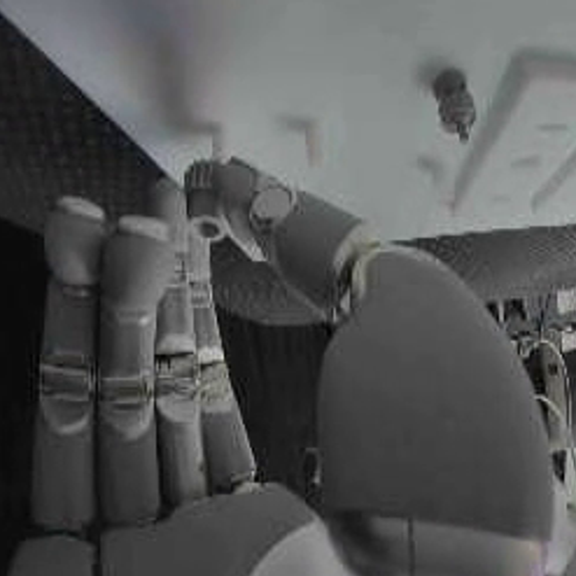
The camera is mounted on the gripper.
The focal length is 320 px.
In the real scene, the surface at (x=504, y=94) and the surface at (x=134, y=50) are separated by 5.5 in, point to point.
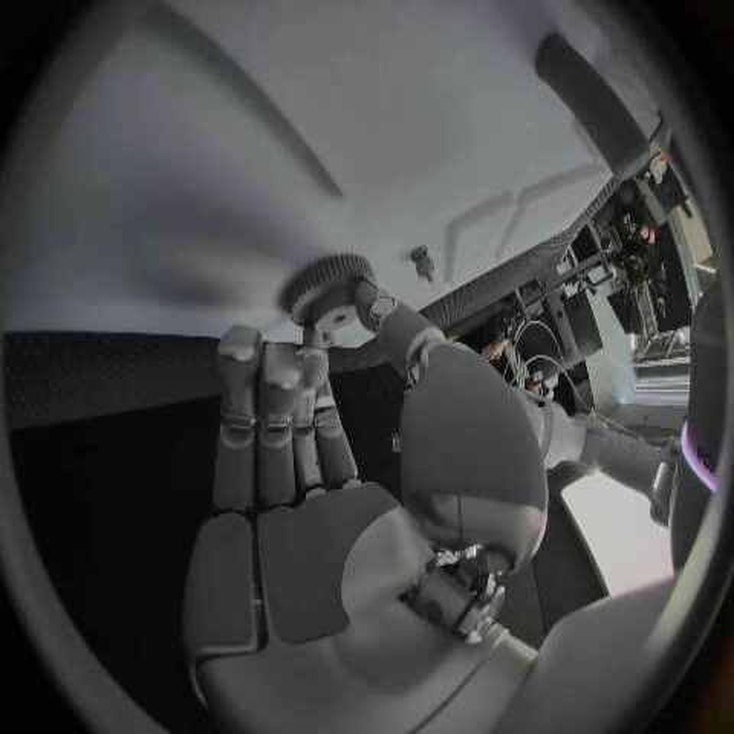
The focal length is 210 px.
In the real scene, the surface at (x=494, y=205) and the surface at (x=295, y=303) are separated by 5.6 in, point to point.
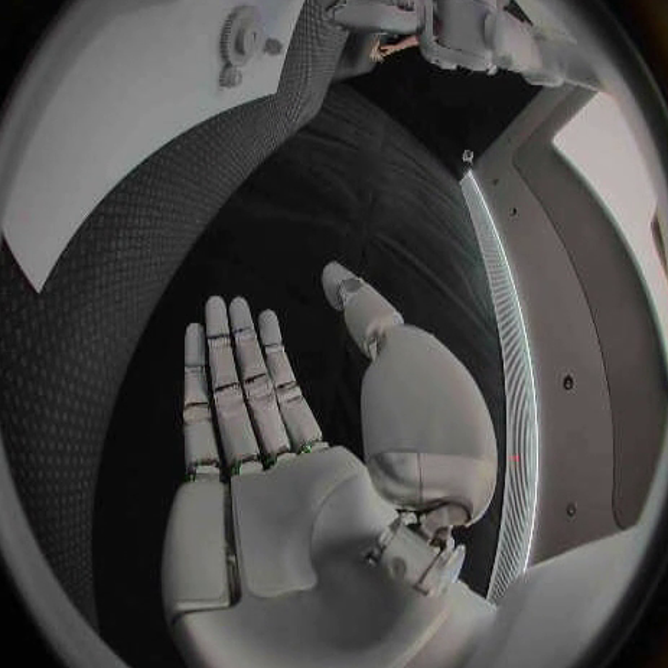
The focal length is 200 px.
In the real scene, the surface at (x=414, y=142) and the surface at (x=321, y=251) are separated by 81.8 in, point to point.
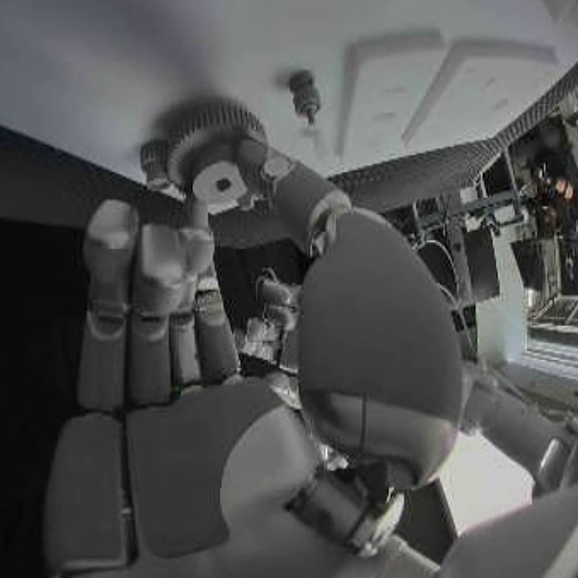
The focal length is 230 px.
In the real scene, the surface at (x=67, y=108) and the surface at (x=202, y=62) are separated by 2.6 in, point to point.
